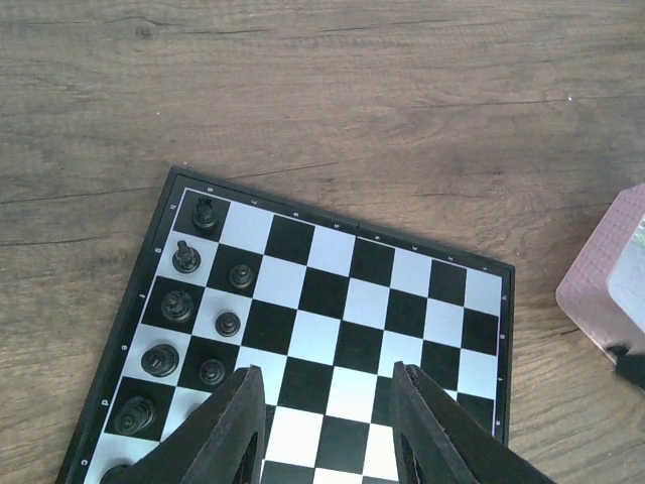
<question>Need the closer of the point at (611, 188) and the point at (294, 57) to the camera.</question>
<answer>the point at (294, 57)</answer>
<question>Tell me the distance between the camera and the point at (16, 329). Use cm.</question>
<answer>24.0 cm</answer>
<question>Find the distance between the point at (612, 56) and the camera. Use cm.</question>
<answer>47.2 cm</answer>
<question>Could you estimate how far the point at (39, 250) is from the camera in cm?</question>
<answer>25.5 cm</answer>
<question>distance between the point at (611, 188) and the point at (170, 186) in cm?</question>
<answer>43.0 cm</answer>
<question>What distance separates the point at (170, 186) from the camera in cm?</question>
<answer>27.3 cm</answer>
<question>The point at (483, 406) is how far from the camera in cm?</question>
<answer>28.8 cm</answer>
